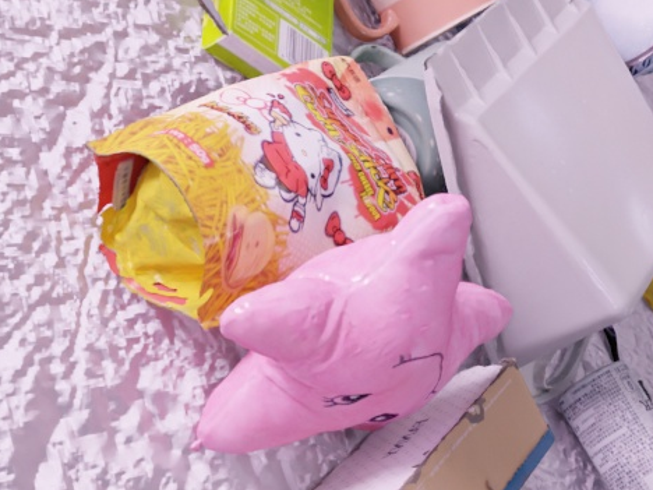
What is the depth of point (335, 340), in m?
0.615
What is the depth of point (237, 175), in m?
0.648
